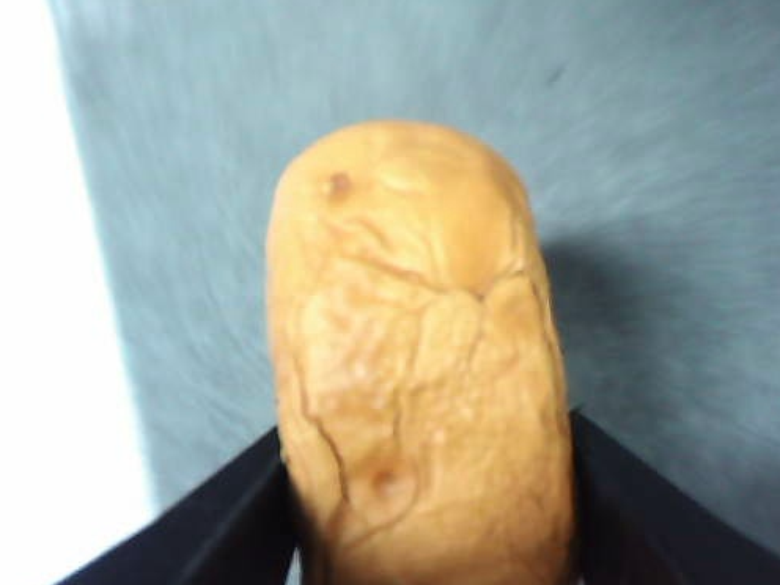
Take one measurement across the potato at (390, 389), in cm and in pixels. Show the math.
True size ≈ 4.3 cm
Opposite edges: (277, 402), (562, 370)
Size in pixels = √((562 − 277)² + (402 − 370)²) = 287 px
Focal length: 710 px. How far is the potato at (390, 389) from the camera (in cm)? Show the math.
Depth = focal length × true size / size in pixels = 710 × 4.3 / 287 = 10.6 cm
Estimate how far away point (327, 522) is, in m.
0.10
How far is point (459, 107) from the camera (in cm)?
20.7
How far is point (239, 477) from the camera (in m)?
0.10
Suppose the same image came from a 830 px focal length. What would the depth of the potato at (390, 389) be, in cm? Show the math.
Depth = focal length × true size / size in pixels = 830 × 4.3 / 287 = 12.4 cm
